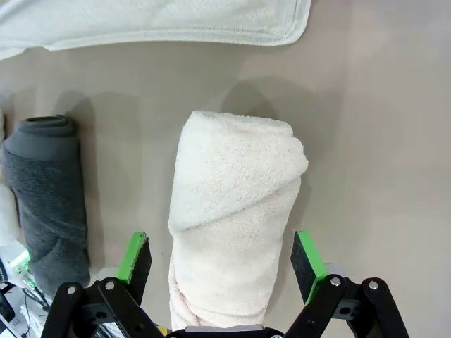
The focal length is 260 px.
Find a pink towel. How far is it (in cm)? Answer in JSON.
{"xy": [236, 198], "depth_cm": 12.4}
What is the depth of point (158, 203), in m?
0.221
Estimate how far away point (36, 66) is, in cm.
22.7
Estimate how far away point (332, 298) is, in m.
0.086
